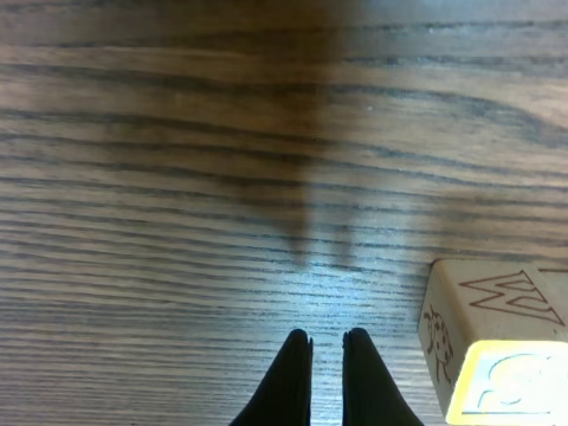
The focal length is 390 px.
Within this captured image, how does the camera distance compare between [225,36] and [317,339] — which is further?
[317,339]

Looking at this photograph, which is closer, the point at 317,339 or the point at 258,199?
the point at 258,199

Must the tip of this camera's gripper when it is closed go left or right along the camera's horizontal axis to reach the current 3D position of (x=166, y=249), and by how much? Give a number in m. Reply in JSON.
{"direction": "left", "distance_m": 0.041}

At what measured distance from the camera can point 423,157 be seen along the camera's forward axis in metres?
0.09

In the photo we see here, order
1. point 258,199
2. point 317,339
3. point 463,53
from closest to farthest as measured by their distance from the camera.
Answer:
1. point 463,53
2. point 258,199
3. point 317,339

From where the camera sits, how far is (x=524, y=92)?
0.08m

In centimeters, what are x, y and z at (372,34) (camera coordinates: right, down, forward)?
(1.9, -3.7, 7.9)

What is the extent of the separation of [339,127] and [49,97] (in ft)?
0.22

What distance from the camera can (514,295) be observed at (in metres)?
0.09

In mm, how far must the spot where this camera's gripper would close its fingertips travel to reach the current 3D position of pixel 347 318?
24

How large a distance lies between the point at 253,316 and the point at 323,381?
0.120 ft

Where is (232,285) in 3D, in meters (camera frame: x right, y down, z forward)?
(-0.015, 0.021, 0.113)

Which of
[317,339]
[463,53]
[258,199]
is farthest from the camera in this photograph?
[317,339]

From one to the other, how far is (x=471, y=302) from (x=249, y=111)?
0.226ft

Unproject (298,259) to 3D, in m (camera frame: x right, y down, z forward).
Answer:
(0.004, 0.013, 0.107)

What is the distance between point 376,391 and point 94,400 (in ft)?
0.39

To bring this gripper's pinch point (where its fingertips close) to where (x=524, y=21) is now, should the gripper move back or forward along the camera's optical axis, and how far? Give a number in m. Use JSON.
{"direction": "back", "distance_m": 0.020}

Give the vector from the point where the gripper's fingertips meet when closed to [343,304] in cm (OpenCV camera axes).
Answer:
(0.9, -0.7, 1.9)

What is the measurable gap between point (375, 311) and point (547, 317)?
0.151 feet

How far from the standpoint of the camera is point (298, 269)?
109 millimetres

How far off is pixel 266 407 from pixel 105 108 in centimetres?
7.3

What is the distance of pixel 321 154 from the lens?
92mm

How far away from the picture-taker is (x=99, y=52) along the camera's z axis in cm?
8.6

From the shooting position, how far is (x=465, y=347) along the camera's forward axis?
80 mm

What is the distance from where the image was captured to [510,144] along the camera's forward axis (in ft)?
0.28

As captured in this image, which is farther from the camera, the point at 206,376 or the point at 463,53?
the point at 206,376

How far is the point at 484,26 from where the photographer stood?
0.08 metres
